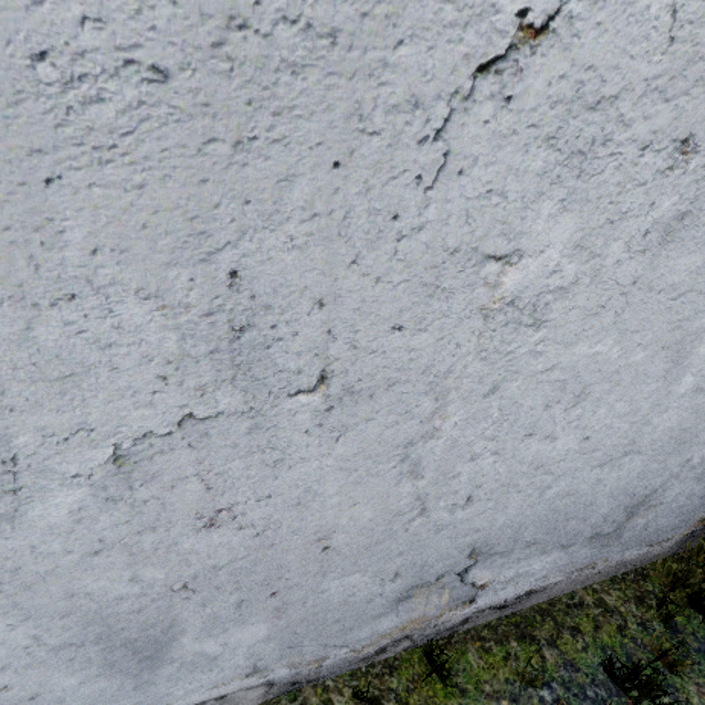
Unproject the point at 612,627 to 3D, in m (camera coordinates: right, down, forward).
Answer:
(2.54, 2.71, 5.19)

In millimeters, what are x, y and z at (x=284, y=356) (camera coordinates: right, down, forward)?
(-295, 12, 2045)

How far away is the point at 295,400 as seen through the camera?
2227 mm

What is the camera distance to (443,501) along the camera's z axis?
130 inches

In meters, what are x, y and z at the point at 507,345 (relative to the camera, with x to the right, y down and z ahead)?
(0.77, -0.04, 2.56)

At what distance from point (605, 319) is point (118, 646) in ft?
11.2

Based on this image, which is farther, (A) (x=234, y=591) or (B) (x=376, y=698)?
(B) (x=376, y=698)

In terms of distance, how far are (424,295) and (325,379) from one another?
574 mm

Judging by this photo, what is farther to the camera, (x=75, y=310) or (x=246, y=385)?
(x=246, y=385)

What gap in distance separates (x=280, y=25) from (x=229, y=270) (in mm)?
771

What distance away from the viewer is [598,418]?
3383mm

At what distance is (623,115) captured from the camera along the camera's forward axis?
6.46 ft

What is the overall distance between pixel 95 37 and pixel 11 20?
19 cm

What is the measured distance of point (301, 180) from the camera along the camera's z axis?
5.30ft

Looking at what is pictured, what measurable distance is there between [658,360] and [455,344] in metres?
1.60

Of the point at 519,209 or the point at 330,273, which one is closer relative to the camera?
the point at 330,273

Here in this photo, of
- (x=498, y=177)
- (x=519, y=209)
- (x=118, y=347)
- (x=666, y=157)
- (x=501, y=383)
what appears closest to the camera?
(x=118, y=347)

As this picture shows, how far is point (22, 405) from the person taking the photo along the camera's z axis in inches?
67.2

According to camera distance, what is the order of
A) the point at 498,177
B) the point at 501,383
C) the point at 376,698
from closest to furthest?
1. the point at 498,177
2. the point at 501,383
3. the point at 376,698

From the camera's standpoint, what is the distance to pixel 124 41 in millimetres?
1200

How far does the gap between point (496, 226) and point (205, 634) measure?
3070 mm

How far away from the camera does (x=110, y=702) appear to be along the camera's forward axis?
330 centimetres

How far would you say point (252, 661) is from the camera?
12.2 ft
